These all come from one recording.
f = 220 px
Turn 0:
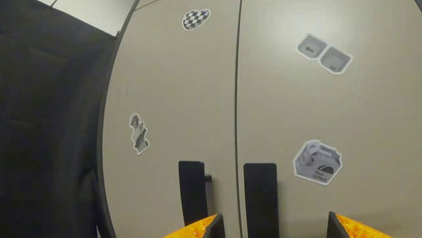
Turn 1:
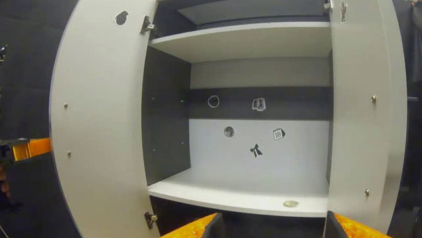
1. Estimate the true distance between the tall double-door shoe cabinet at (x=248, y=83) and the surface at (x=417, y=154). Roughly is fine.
roughly 828 mm
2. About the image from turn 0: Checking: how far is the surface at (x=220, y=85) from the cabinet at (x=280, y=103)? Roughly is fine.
roughly 77 mm
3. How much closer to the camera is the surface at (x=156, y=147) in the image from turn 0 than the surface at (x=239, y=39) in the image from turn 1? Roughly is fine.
221 mm
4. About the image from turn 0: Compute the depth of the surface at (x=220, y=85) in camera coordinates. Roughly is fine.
roughly 248 mm
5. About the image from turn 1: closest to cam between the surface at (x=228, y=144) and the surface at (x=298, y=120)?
the surface at (x=298, y=120)
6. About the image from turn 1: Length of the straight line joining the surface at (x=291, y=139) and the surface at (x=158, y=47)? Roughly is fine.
roughly 533 mm
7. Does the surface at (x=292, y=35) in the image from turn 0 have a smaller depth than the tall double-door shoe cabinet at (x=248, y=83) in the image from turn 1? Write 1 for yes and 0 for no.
1
